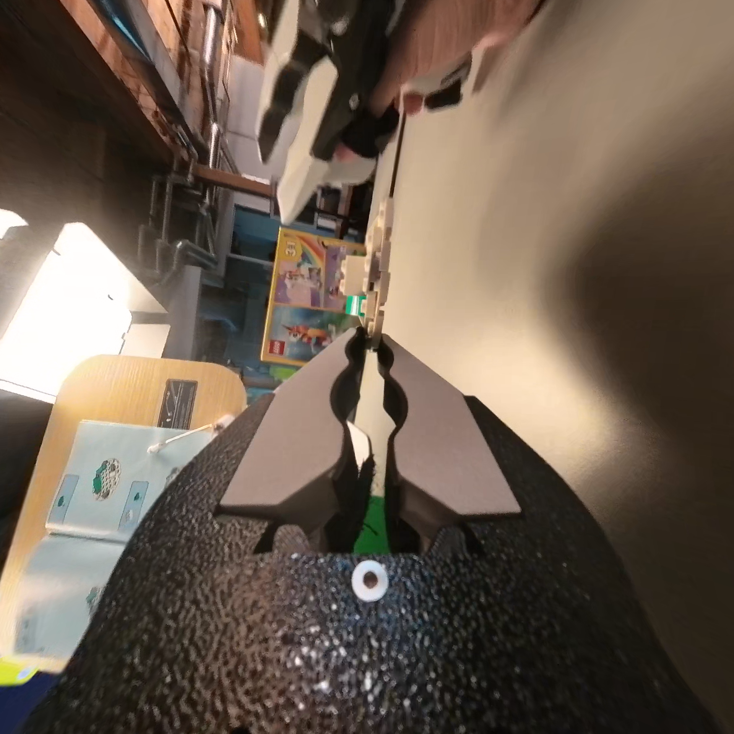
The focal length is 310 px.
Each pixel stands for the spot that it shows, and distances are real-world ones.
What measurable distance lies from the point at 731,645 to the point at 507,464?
53mm

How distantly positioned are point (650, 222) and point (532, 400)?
2.64 inches

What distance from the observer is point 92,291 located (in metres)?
0.478

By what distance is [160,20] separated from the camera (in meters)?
3.785

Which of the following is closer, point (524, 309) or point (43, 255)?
point (524, 309)

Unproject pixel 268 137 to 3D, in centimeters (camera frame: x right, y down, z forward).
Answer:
(-7.4, -17.2, 23.0)

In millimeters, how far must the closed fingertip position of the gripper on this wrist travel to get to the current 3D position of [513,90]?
160

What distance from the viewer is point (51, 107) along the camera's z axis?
113.46 inches

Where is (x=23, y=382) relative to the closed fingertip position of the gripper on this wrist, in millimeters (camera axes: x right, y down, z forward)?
(-394, 33, 200)

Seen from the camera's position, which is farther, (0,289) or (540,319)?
(0,289)

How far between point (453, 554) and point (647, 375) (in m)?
0.075

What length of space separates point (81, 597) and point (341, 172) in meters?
0.489

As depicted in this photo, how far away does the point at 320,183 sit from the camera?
0.684 feet

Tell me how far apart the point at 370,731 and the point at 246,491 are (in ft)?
0.143

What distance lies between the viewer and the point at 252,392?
288.5cm

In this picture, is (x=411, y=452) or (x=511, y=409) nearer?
(x=411, y=452)

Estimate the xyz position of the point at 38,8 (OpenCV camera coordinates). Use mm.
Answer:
(-2248, -2452, 2105)

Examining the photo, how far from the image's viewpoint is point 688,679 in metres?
0.068

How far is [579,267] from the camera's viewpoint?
11.1cm

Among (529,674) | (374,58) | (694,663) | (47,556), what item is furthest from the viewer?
(47,556)

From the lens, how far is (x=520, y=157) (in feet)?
0.509

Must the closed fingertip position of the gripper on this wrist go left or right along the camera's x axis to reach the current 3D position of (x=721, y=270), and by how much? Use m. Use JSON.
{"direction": "right", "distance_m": 0.083}

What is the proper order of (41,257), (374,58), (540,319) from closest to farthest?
(540,319) → (374,58) → (41,257)

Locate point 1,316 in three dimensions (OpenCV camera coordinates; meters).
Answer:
(-0.396, -0.055, 0.334)

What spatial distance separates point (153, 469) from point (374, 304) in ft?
1.238

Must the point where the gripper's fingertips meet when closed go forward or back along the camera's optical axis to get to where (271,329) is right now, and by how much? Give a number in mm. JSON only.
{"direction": "forward", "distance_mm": 288}

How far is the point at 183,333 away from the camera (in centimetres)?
468.5
